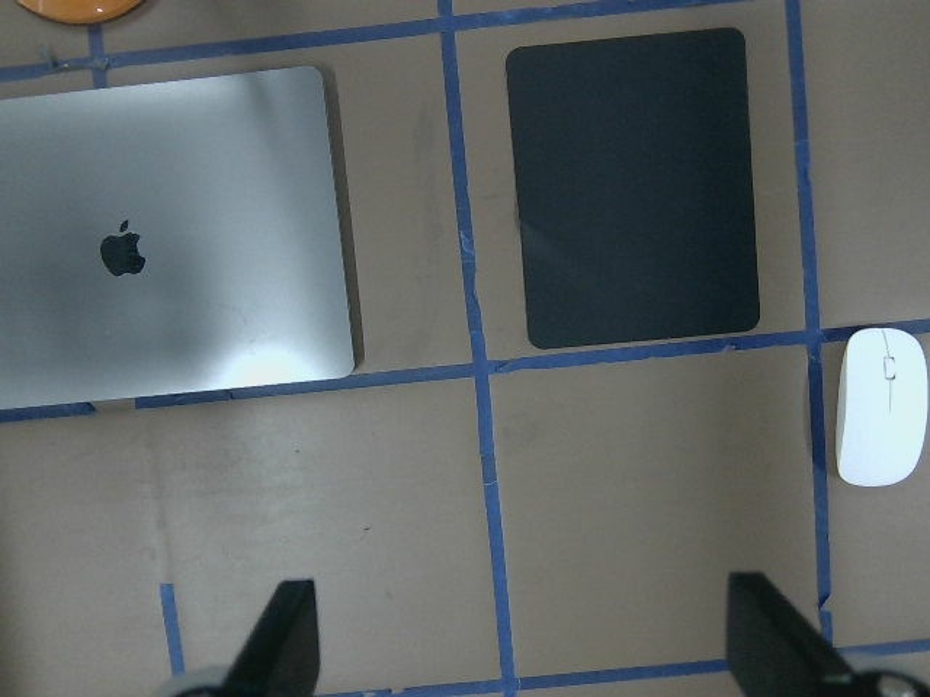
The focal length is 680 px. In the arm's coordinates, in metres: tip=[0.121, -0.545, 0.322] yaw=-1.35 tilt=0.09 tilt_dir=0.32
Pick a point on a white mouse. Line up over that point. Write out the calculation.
White mouse: at (881, 402)
Where the gripper would land: (490, 417)
Offset right in the picture ~ 0.270 m
Offset up in the picture ~ 0.006 m
Picture right, in the arm's axes = (cos(yaw), sin(yaw)) = (cos(-1.35), sin(-1.35)) = (0.219, -0.976)
Picture up, in the arm's axes = (-sin(yaw), cos(yaw)) = (0.976, 0.219)
Move = offset right * picture right + offset up * picture up = 0.270 * (0.219, -0.976) + 0.006 * (0.976, 0.219) = (0.065, -0.262) m
New position = tip + move = (0.121, -0.545) + (0.065, -0.262) = (0.186, -0.807) m
Distance to move = sqrt(0.065**2 + (-0.262)**2) = 0.270 m
Already lined up (within 0.02 m)? 0.270 >= 0.02, so no
